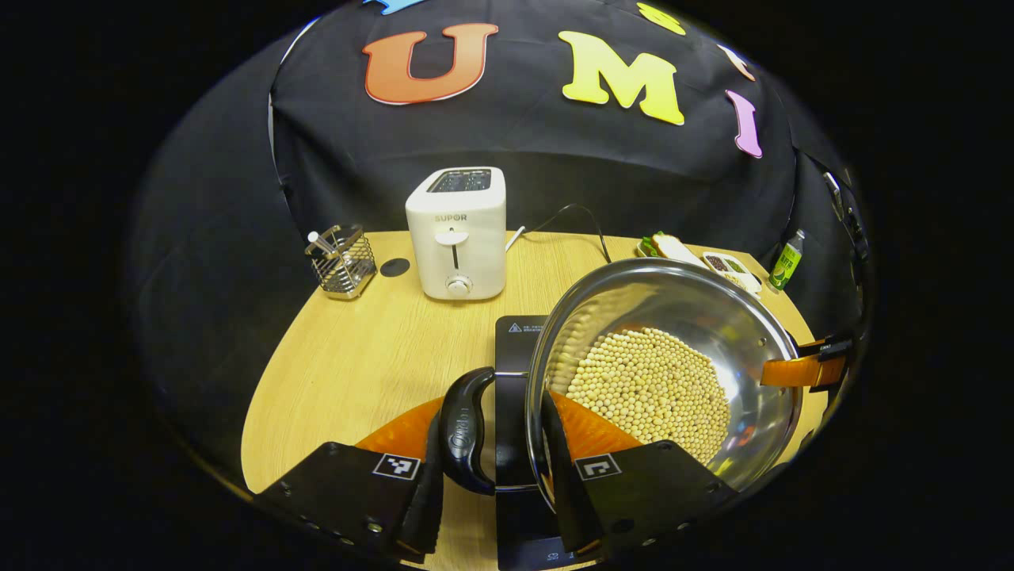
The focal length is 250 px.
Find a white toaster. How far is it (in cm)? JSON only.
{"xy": [455, 207], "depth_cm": 24.6}
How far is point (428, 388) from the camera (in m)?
0.237
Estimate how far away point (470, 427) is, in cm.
10.0
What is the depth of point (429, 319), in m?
0.313
